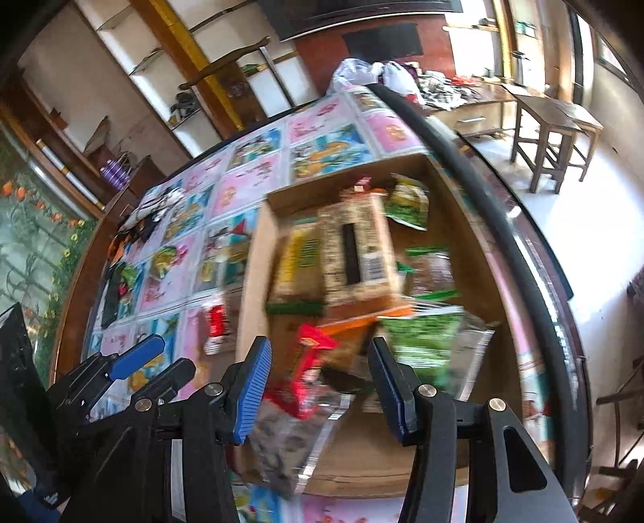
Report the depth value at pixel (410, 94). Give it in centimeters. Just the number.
98.5
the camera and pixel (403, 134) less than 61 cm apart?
Yes
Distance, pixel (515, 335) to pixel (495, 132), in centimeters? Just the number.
183.5
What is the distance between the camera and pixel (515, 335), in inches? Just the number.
4.8
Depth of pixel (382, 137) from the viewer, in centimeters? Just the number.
32.4
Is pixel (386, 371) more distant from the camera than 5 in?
No
